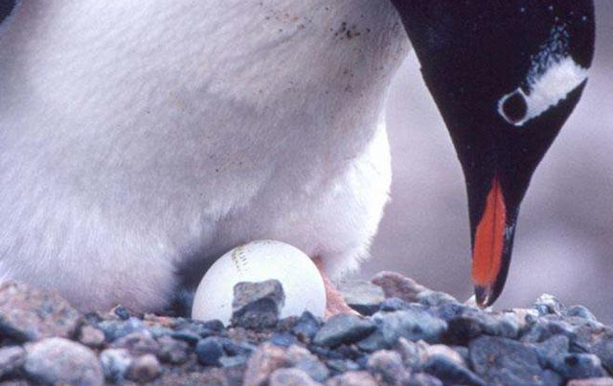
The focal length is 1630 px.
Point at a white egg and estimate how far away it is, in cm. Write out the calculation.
Location: (261, 270)
Edges: (198, 285), (320, 274)
Apparent size = √((320 - 198)² + (285 - 274)²) = 122 px
Actual size ≈ 5.9 cm
Depth = focal length · actual size / apparent size = 1630 · 5.9 / 122 = 78.8 cm
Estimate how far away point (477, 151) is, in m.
0.726
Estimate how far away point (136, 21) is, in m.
0.762
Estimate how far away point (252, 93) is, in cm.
77.0
